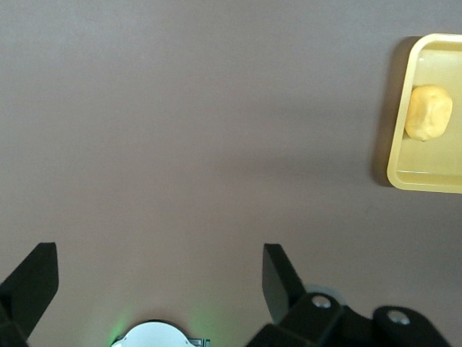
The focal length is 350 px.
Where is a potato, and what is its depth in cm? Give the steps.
Pixel: (430, 112)
Endpoints: (423, 140), (434, 86)
Apparent size = √((434 - 423)² + (140 - 86)²) = 55 px
True size ≈ 9.0 cm
Depth = focal length · true size / apparent size = 350 · 9.0 / 55 = 57.3 cm
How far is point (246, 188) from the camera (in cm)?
62.9
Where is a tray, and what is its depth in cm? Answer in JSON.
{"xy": [396, 176], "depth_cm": 59.6}
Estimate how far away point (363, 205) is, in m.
0.626
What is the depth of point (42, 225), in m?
0.662
